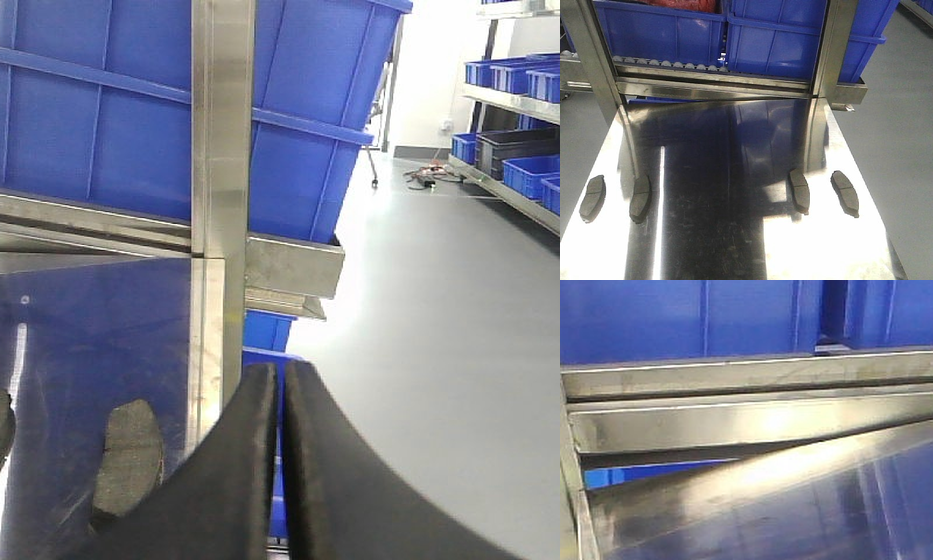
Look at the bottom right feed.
Input: Tell me the depth offset from the spot at pixel [566, 448] to the spot at pixel [686, 353]. Round it. Use a full sentence.
Output: The spot at pixel [686, 353] is more remote from the camera than the spot at pixel [566, 448] by 15 cm.
Input: ok so the spot at pixel [778, 352] and the spot at pixel [645, 450], which one is further away from the camera in this shot
Use a full sentence.
Output: Looking at the spot at pixel [778, 352] and the spot at pixel [645, 450], the one further back is the spot at pixel [778, 352].
Input: Compute the depth of the spot at pixel [799, 527] in camera coordinates. Round it. Use a full sentence.
Output: The distance between the lens and the spot at pixel [799, 527] is 49 cm.
Input: Estimate the camera's range to the spot at pixel [645, 457]. Round it. Use a full sentence.
Output: The distance from the camera to the spot at pixel [645, 457] is 61 cm.
Input: For this image, determine the depth of the spot at pixel [585, 320]. Round it. Use a full sentence.
Output: From the lens, the spot at pixel [585, 320] is about 68 cm away.
Input: The spot at pixel [585, 320] from the spot at pixel [645, 450], distance? Round it. Use a full sentence.
Output: Taking depth into account, the spot at pixel [585, 320] and the spot at pixel [645, 450] are 17 cm apart.
